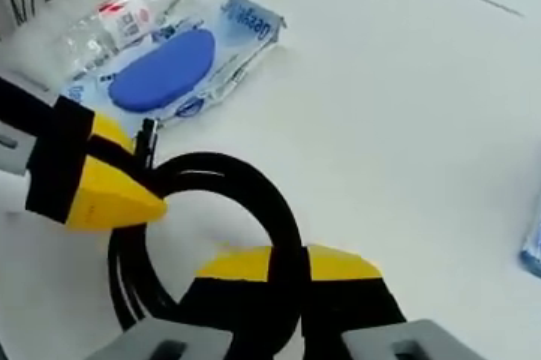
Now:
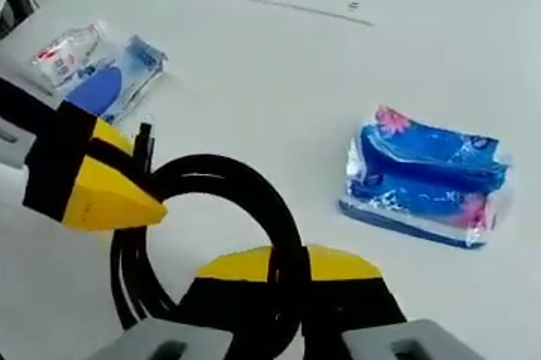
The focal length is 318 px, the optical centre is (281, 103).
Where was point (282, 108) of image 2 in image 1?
[448, 113]
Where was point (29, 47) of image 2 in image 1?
[88, 0]
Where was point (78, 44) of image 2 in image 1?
out of view
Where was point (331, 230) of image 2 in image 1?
[509, 290]
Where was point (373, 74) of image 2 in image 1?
[540, 79]
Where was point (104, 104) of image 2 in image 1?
[186, 82]
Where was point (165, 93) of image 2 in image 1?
[276, 72]
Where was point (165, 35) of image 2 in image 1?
out of view
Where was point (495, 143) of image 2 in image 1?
out of view
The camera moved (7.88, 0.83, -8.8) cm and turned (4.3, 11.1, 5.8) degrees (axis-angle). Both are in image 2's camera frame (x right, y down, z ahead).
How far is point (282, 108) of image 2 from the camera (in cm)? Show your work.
In image 1: (448, 113)
Lens distortion: too large to triangulate
Depth ≈ 31.4 cm
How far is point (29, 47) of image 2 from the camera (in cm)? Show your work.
In image 1: (88, 0)
Lens distortion: too large to triangulate
Depth ≈ 46.3 cm
